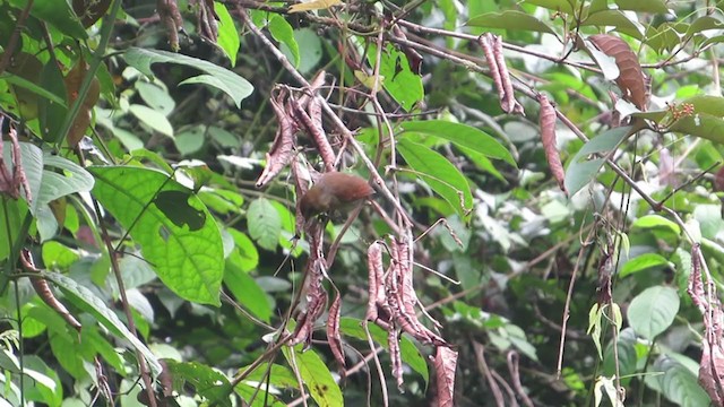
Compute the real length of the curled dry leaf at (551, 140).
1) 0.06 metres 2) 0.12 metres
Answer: 2
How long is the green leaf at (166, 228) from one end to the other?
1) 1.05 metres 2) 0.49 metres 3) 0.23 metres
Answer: 3
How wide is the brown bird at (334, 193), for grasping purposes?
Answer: 0.04 metres.
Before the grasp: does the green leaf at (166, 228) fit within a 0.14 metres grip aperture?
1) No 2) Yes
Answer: 2
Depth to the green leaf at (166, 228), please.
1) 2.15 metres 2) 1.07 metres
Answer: 1
